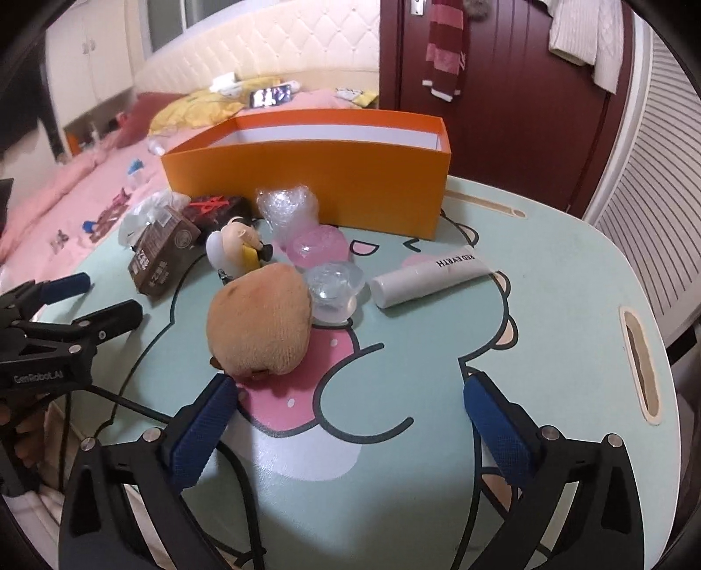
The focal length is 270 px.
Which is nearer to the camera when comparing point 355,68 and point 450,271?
point 450,271

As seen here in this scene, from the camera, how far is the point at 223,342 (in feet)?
0.341

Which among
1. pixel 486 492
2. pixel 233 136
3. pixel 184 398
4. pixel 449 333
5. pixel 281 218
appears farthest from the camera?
pixel 233 136

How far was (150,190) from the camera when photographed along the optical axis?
0.393 meters

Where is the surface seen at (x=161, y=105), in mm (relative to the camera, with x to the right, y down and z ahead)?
(-922, -944, 814)

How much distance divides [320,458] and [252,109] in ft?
3.292

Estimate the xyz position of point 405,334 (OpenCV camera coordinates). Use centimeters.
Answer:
(2.8, 1.9, 13.5)

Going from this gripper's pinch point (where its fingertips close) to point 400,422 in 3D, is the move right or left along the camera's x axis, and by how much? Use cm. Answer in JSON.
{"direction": "right", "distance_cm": 2.0}

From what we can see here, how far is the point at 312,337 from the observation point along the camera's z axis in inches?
5.29

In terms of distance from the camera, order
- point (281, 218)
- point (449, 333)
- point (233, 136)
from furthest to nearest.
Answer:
point (233, 136) → point (281, 218) → point (449, 333)

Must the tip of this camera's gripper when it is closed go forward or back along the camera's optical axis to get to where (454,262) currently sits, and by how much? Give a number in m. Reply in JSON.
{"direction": "forward", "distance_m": 0.021}

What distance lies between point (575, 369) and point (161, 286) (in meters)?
0.269

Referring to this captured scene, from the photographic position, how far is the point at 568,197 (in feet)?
2.140

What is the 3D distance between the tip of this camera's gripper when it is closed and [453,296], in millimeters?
74

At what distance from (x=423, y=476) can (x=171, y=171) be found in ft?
0.931

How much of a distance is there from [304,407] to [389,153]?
0.145 meters

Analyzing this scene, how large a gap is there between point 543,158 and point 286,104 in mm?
848

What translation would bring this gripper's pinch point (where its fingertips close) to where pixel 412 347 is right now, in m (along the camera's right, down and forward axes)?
(0.029, -0.012, 0.001)

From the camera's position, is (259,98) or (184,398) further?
(259,98)

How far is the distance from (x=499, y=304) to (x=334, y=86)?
99.1 cm

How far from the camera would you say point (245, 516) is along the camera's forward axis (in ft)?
0.244

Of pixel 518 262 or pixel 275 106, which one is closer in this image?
pixel 518 262

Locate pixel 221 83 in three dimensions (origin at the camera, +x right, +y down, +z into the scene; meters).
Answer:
(-0.546, -0.907, 0.768)

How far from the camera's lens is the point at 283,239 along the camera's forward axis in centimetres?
16.9

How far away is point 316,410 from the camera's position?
109mm

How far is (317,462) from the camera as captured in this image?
0.093 m

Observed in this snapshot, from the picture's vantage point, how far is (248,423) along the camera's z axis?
103 mm
